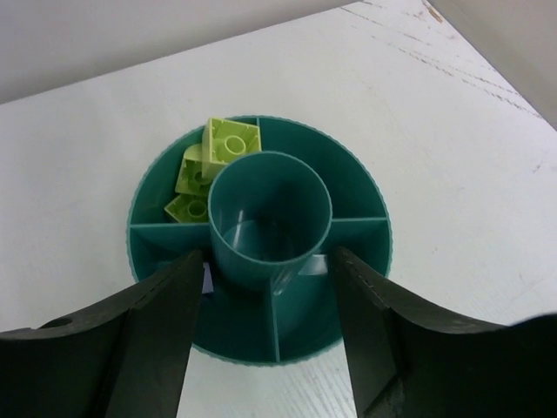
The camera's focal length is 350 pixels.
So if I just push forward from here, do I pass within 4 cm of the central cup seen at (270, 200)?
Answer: No
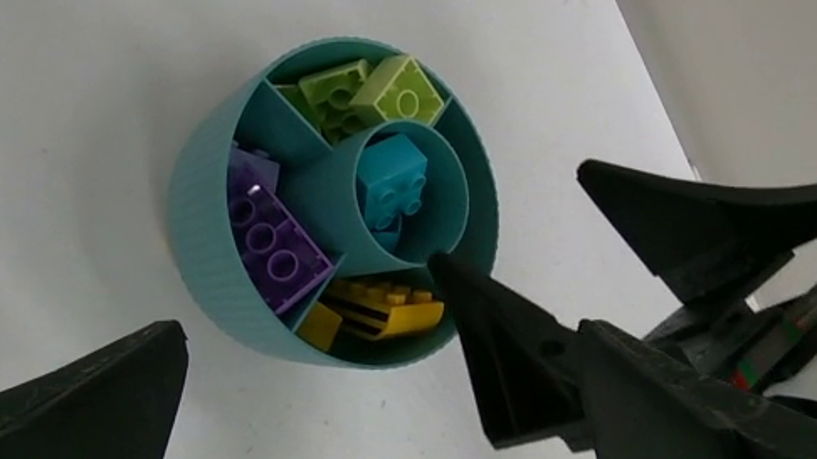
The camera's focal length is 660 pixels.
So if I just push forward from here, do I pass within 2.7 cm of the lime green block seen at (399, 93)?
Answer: No
